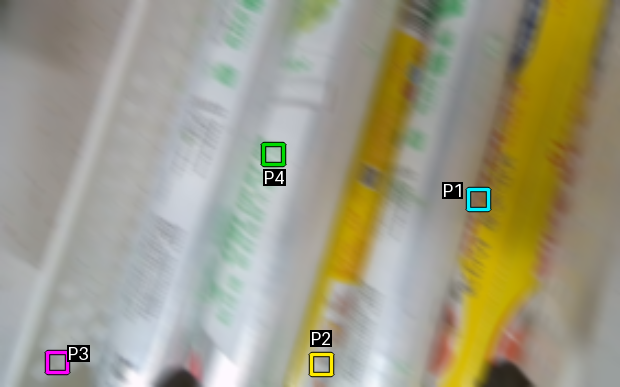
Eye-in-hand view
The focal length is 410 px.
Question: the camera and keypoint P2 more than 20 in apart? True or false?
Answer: False.

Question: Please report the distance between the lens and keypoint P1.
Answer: Approximately 8.5 in.

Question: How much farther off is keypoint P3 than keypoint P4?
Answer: Approximately 2.3 in.

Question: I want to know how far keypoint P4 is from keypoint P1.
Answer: Approximately 4.3 in.

